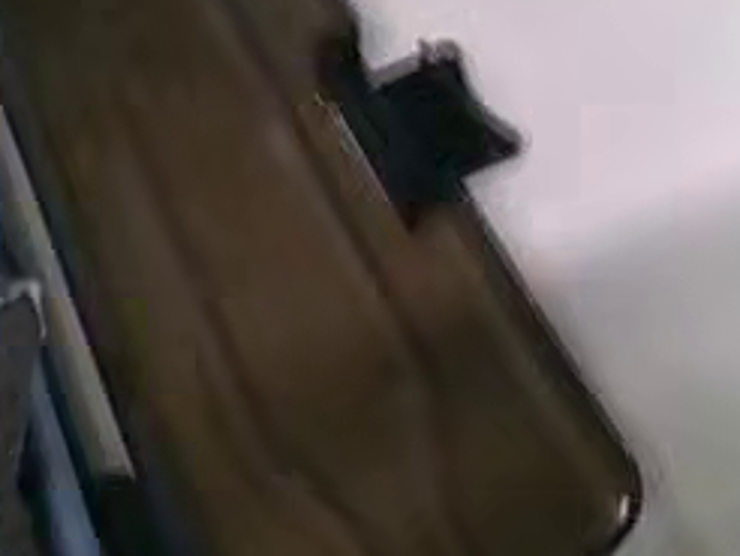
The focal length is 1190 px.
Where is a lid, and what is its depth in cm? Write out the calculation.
Pixel: (263, 250)
Opposite edges: (80, 315), (518, 148)
Size in the image = √((518 − 80)² + (315 − 148)²) = 469 px
Actual size ≈ 9.5 cm
Depth = focal length × actual size / size in the image = 1190 × 9.5 / 469 = 24.1 cm
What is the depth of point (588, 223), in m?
0.237
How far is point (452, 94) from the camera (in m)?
0.253
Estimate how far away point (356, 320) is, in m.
0.225
